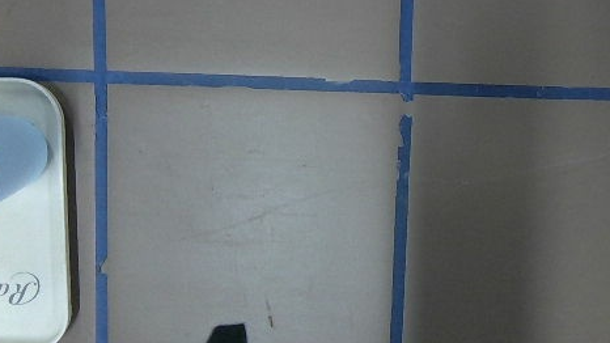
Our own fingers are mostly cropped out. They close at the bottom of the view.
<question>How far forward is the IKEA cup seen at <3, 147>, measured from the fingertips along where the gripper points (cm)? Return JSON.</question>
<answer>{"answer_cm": 25.6}</answer>
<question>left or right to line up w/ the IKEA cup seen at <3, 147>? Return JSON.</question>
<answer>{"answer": "left"}</answer>
